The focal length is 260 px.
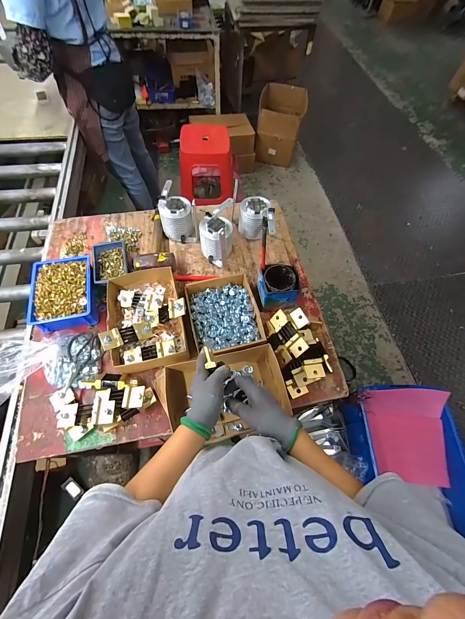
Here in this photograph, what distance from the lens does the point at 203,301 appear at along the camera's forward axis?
749 millimetres

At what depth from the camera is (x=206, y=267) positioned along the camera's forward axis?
83.5 cm

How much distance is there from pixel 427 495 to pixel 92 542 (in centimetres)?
146.1

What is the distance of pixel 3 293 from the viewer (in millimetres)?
800

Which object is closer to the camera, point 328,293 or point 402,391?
point 402,391

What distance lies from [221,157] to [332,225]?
95.1 centimetres

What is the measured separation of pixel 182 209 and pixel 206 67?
1.887 meters

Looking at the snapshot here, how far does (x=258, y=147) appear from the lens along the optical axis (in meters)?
2.229

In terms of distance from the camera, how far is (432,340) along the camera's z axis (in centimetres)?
159.5

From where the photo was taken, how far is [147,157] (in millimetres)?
1634

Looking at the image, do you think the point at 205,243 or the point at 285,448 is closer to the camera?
the point at 285,448

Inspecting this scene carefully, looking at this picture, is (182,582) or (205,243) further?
(205,243)

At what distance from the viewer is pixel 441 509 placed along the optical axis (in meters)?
1.152

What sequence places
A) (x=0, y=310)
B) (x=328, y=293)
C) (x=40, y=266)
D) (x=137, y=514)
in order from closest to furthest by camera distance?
(x=137, y=514)
(x=40, y=266)
(x=0, y=310)
(x=328, y=293)

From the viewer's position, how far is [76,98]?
109.9 centimetres

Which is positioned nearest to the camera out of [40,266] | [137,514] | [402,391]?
[137,514]

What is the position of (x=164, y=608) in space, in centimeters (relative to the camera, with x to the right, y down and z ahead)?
(-4.7, 20.5, 18.0)

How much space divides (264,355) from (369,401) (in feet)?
2.893

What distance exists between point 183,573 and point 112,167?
1654mm

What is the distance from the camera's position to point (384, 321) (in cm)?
163.9

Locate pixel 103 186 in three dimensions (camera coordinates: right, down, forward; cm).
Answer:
(-91.5, -87.3, 186.5)

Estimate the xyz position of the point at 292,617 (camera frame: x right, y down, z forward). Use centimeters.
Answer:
(4.1, 21.0, 18.0)

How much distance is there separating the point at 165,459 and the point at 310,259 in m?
1.717
